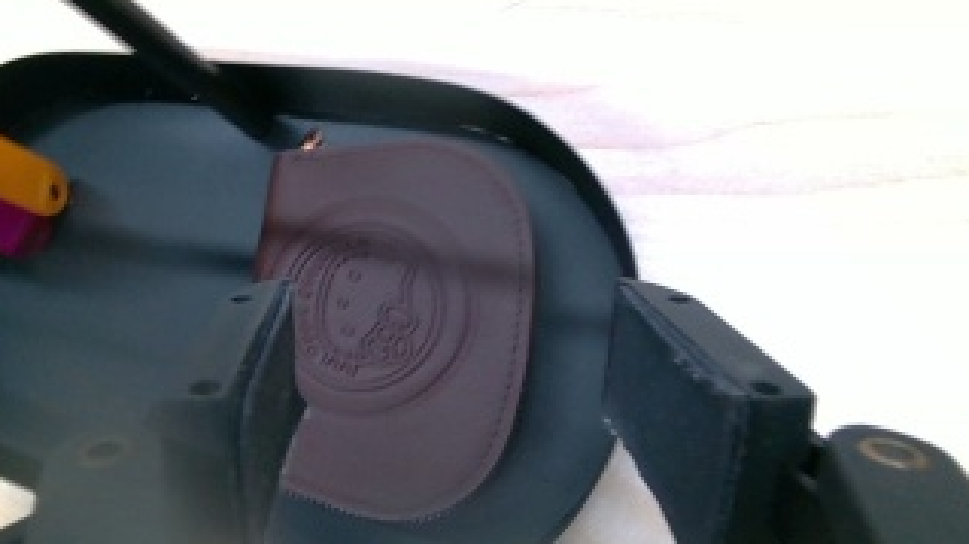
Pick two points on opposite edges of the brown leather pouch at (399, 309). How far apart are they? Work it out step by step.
Actual span ≈ 11.4 cm
Opposite edges: (384, 140), (418, 519)
Span in pixels = sqrt((418 - 384)^2 + (519 - 140)^2) = 381 px
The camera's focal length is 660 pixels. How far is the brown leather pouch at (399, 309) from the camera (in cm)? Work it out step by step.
Depth = focal length * actual span / span in pixels = 660 * 11.4 / 381 = 19.7 cm
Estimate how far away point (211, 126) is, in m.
0.26
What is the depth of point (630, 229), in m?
0.20
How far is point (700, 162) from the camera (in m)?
0.20
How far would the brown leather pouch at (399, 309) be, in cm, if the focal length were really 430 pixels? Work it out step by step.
Depth = focal length * actual span / span in pixels = 430 * 11.4 / 381 = 12.9 cm
